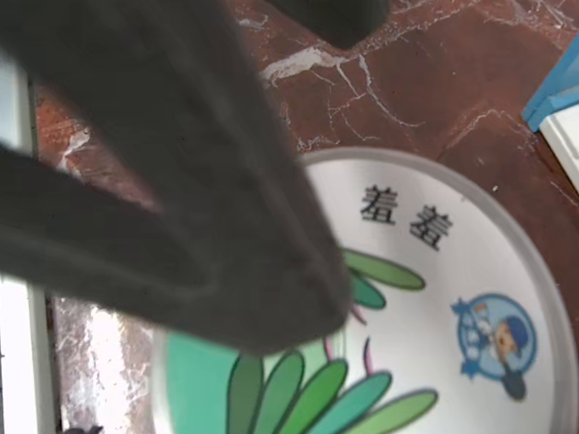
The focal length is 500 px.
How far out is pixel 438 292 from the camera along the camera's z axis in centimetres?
10.3

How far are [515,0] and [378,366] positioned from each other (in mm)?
207

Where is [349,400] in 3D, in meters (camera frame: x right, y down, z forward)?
(0.012, 0.032, 0.097)

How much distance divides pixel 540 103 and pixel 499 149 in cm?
2.4

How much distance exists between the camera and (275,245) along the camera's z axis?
0.157ft

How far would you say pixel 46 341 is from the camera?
0.631 feet

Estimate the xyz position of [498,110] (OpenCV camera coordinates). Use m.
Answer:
(0.094, -0.045, 0.211)

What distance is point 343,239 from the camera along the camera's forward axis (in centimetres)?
10.8

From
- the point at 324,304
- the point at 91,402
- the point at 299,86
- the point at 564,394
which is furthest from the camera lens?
the point at 299,86

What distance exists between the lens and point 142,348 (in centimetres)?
18.9

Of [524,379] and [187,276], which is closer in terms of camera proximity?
[187,276]

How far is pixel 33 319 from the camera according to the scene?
7.67 inches

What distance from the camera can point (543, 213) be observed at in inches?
7.66

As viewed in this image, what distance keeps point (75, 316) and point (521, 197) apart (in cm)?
17.8

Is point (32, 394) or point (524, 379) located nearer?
point (524, 379)

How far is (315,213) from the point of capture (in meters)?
0.050

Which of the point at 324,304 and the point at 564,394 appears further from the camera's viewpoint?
the point at 564,394

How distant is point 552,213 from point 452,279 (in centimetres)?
11.7

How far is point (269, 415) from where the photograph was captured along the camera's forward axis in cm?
9.7

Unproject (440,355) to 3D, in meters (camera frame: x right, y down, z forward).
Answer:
(0.030, 0.025, 0.099)

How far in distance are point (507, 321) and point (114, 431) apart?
0.138 metres

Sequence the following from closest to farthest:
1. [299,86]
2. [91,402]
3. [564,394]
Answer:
[564,394]
[91,402]
[299,86]
